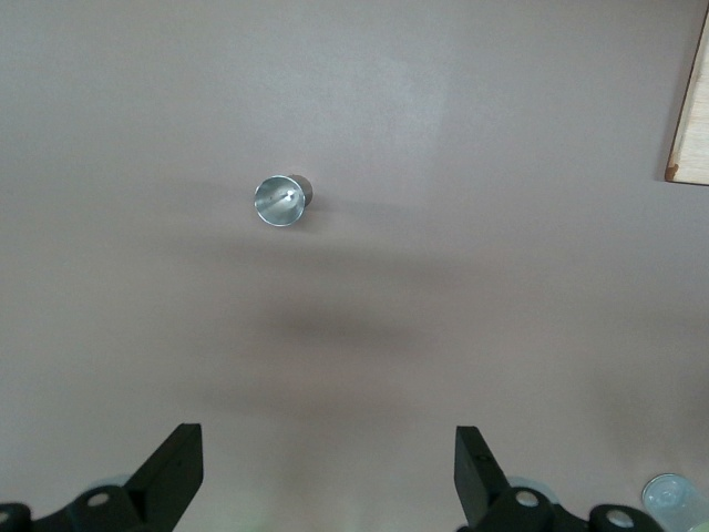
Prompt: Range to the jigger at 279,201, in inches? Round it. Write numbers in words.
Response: Sixteen inches.

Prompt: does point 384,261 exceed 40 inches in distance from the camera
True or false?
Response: False.

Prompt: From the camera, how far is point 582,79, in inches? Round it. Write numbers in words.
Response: Nineteen inches.

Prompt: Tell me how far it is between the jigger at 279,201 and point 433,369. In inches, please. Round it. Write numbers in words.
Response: Twelve inches.

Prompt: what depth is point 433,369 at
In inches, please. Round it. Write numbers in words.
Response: Twenty-three inches.

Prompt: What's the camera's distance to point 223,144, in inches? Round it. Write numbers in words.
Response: Twenty inches.

